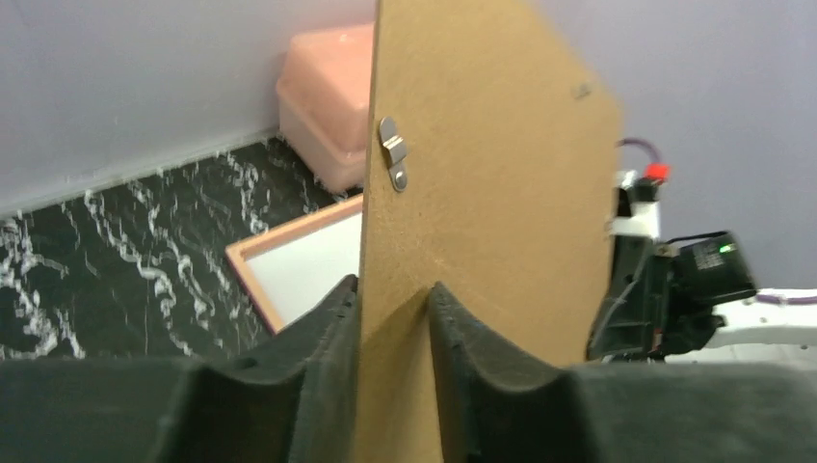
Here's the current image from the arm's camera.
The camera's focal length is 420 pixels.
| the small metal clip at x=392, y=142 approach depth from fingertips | 0.023 meters |
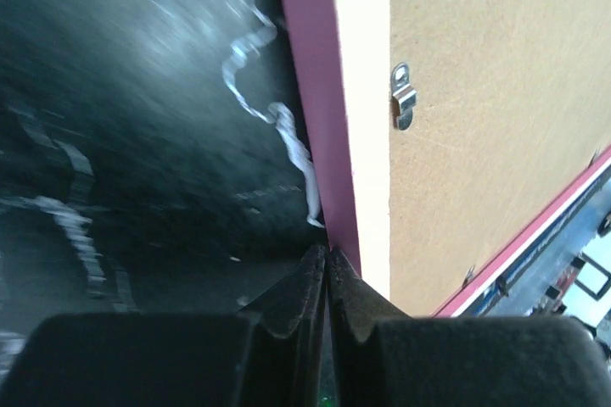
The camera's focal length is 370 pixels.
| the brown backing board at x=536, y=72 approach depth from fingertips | 0.091 meters |
